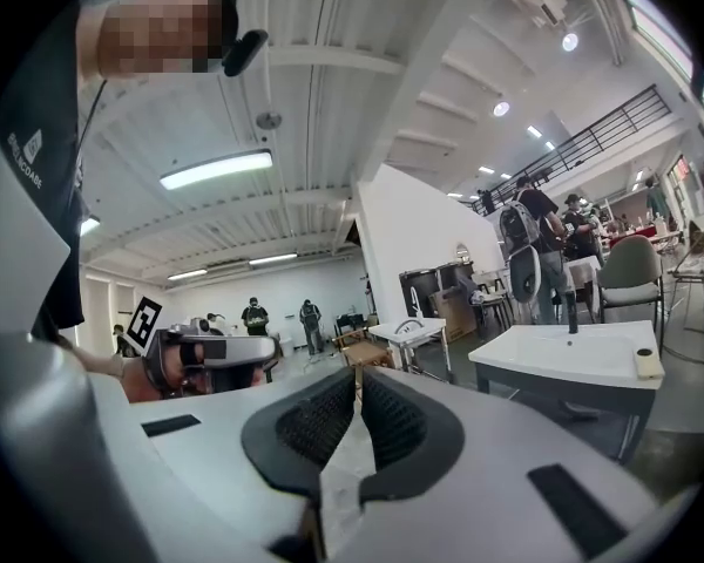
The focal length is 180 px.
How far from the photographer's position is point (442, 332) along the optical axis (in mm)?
1393

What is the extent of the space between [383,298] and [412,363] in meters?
0.855

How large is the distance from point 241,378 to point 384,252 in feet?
7.026

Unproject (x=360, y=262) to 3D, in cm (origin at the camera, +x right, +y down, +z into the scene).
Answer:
(26.1, -57.4, 522.9)

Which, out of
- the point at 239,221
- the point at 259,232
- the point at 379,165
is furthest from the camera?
the point at 259,232

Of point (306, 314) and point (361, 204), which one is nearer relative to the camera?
point (361, 204)

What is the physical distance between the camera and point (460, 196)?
6230 millimetres

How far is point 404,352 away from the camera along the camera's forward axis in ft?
4.269

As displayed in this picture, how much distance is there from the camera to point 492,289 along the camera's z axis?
233.5cm

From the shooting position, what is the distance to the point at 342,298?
495.8cm

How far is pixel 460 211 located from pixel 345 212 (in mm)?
2919

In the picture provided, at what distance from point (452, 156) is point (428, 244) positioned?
516.9cm

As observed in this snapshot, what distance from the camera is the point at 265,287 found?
4.645 meters

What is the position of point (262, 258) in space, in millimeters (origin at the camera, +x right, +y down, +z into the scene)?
(-2227, -559, 4143)

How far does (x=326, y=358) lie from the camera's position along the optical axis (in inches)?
144.81

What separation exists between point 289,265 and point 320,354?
8.285ft

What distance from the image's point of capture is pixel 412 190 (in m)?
3.350

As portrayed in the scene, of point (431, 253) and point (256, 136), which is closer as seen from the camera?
point (256, 136)

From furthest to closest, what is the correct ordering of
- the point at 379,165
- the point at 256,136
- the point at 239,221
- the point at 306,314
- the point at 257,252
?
the point at 306,314 > the point at 257,252 > the point at 239,221 > the point at 379,165 > the point at 256,136

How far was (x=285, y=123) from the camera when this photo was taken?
52.68 inches

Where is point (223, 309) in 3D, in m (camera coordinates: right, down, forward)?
(-3.527, 0.766, 4.289)

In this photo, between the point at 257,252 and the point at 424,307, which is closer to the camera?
the point at 424,307

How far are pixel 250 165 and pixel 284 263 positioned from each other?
355.7 centimetres
